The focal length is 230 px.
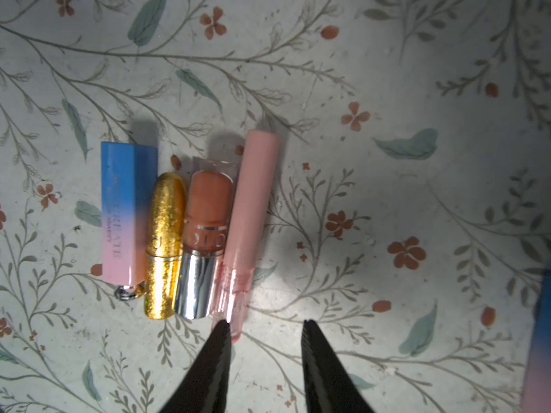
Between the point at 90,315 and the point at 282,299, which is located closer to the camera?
the point at 282,299

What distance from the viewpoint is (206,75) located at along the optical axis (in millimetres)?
119

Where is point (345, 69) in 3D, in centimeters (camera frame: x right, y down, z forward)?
(3.3, -6.1, 11.0)

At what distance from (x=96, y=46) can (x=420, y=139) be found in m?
0.18

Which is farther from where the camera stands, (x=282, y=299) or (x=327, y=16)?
(x=282, y=299)

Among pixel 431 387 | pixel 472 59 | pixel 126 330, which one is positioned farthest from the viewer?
pixel 126 330

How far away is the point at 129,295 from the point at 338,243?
0.12 metres

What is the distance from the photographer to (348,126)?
4.44 inches

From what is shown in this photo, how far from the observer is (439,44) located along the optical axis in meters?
0.10

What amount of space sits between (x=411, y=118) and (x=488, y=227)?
60mm

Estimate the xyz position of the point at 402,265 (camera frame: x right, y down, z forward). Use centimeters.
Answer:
(6.4, 2.8, 11.9)

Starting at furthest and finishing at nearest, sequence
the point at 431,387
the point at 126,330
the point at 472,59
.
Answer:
the point at 126,330 → the point at 431,387 → the point at 472,59

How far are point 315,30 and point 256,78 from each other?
3.4 centimetres

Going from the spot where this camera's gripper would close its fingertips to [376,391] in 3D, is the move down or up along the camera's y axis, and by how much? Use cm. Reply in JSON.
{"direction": "down", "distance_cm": 4.6}

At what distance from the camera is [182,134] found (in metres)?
0.12

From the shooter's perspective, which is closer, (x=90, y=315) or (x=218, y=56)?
(x=218, y=56)

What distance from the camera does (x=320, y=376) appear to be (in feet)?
0.23

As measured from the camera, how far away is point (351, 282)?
0.404ft

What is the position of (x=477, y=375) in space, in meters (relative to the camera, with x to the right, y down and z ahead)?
(0.102, 0.080, 0.122)

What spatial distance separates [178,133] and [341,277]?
0.11 m

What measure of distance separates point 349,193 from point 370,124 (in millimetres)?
32

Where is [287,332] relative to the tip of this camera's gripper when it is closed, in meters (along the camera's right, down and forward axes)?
(0.008, 0.017, 0.036)

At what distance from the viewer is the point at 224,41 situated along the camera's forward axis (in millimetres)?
115

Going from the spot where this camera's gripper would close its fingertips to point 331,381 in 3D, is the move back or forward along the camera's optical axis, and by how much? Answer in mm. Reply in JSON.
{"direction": "back", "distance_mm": 31}

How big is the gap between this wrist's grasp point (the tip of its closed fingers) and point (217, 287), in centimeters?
3.7

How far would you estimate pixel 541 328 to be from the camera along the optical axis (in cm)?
11.1

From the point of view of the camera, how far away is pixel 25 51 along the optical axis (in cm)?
13.0
